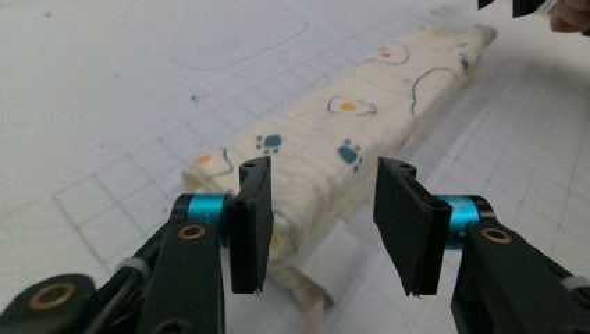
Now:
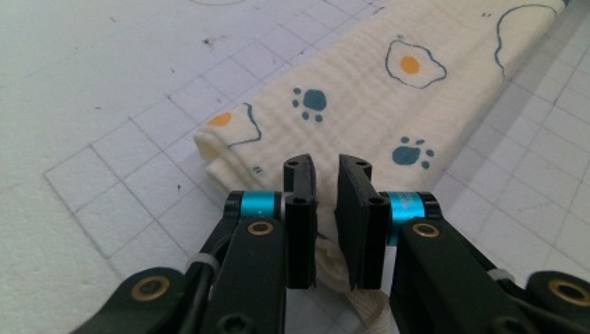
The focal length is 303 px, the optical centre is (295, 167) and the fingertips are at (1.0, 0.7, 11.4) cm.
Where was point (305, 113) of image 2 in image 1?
[265, 152]
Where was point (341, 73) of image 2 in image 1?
[295, 125]
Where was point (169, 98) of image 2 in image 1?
[160, 140]
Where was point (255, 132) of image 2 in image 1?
[228, 167]
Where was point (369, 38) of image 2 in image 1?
[318, 101]
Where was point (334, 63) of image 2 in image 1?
[291, 119]
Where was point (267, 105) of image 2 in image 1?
[238, 148]
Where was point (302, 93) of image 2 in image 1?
[263, 139]
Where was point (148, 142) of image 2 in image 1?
[141, 174]
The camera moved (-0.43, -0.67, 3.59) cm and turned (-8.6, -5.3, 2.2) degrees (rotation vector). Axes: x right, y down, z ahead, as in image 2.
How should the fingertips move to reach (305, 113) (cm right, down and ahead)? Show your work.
Match in image 1: (265, 152)
Lens distortion: small, but there's too little parallax to triangulate reliably
Estimated depth ≈ 10.6 cm
Right of the camera = (x − centre x) × depth ÷ focal length = (305 − 295) × 10.6 ÷ 303 = 0.3 cm
Down from the camera = (y − centre y) × depth ÷ focal length = (113 − 167) × 10.6 ÷ 303 = -1.9 cm
Offset = (right, down, depth) − fingertips = (0.3, -1.9, 10.6) − (1.0, 0.7, 11.4) = (-0.7, -2.6, -0.8) cm
If I closed now, would that point be between the fingertips? no
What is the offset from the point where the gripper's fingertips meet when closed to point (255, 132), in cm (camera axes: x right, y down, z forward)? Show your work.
Match in image 1: (228, 167)
Lens distortion: small
Corrected for the turn = (228, 167) rotated by (8.6, 5.3, -2.2) degrees = (256, 124)
Shift in y = 124 − 132 = -8 px, too small to triangulate
Estimated depth ≈ 9.8 cm
Right of the camera = (x − centre x) × depth ÷ focal length = (255 − 295) × 9.8 ÷ 303 = -1.3 cm
Down from the camera = (y − centre y) × depth ÷ focal length = (132 − 167) × 9.8 ÷ 303 = -1.1 cm
Offset = (right, down, depth) − fingertips = (-1.3, -1.1, 9.8) − (1.0, 0.7, 11.4) = (-2.3, -1.8, -1.6) cm
If I closed now, would that point be between the fingertips? no
